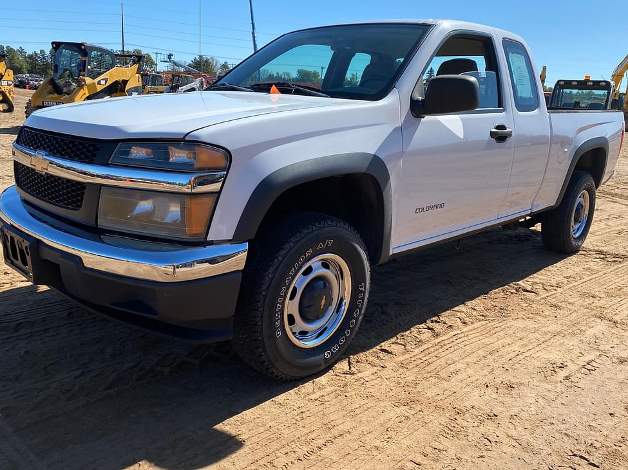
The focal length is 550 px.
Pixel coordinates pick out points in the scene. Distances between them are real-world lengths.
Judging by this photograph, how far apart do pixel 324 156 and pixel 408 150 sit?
669 millimetres

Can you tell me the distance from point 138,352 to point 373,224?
1532 mm

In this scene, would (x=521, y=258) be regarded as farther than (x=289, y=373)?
Yes

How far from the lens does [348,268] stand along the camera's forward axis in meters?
3.03

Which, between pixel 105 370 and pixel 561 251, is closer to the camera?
pixel 105 370

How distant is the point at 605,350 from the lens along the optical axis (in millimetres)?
3509

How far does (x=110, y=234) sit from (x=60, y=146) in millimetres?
551

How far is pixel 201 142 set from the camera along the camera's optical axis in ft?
7.53

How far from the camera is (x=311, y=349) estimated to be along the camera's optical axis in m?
2.98

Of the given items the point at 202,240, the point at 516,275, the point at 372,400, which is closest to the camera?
the point at 202,240

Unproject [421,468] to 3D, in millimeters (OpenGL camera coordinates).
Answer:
(461, -1001, -2376)

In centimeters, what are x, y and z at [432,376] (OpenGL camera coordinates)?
(67, -80, -312)

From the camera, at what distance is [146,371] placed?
9.80ft

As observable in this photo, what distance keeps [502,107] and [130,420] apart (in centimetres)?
321

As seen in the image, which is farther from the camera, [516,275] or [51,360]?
[516,275]

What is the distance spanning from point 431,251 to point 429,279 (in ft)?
2.89

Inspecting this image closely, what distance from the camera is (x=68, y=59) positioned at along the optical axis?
16.3 meters

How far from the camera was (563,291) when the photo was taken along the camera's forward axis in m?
4.57

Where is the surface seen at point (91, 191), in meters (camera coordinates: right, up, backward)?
(-0.99, 0.19, -2.47)

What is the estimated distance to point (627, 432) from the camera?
2.67 meters

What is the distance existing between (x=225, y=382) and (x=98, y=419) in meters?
0.65

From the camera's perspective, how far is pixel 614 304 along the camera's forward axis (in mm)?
4284

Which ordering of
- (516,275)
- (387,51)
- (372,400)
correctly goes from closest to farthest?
(372,400) → (387,51) → (516,275)
